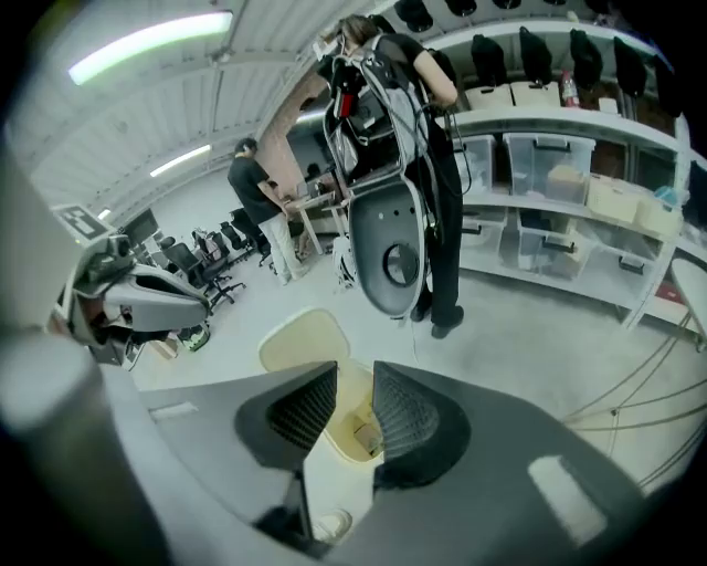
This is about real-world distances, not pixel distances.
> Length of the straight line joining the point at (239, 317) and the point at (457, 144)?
8 feet
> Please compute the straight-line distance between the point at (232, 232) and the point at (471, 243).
17 feet
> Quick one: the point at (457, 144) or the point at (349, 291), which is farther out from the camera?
the point at (349, 291)
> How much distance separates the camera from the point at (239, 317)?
5 feet
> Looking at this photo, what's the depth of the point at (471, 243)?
3 feet
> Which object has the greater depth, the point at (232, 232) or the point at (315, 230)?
the point at (232, 232)
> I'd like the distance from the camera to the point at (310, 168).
6 feet
